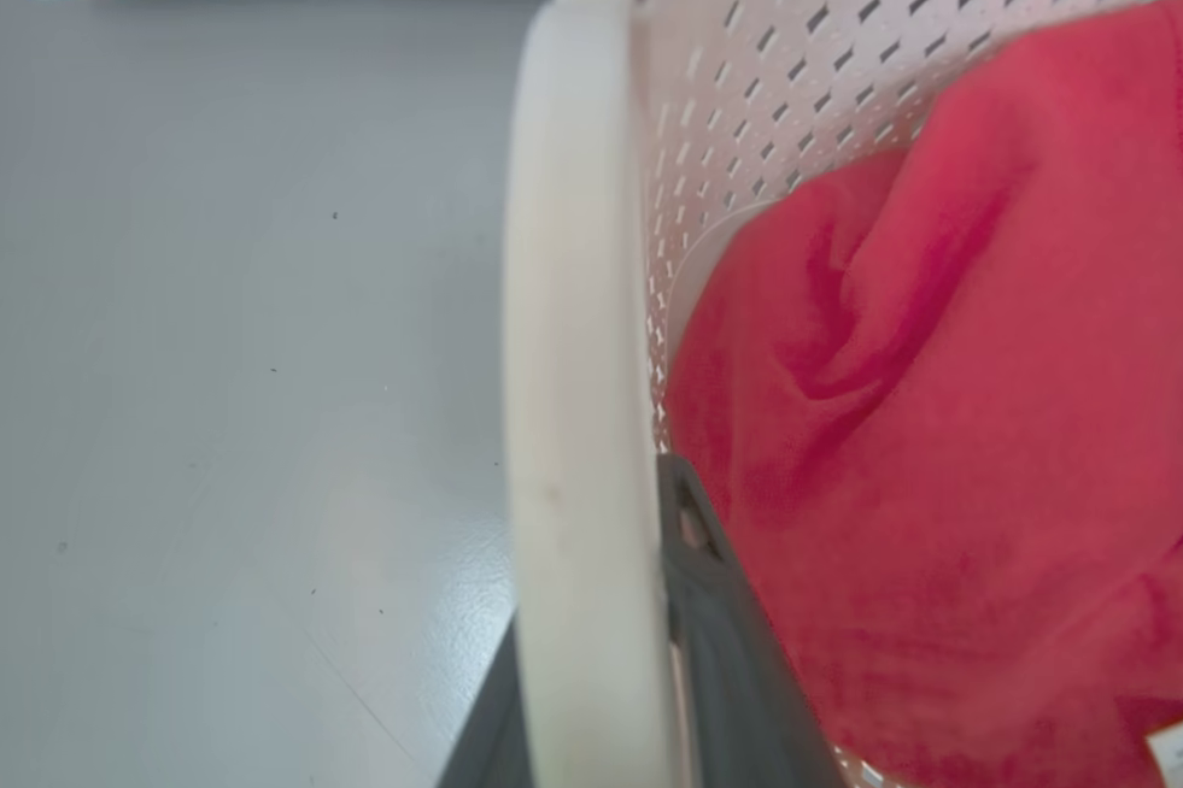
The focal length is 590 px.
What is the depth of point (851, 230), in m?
0.148
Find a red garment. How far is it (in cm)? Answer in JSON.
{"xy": [1037, 393], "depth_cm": 11.9}
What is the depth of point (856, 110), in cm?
15.4
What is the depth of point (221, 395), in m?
0.196
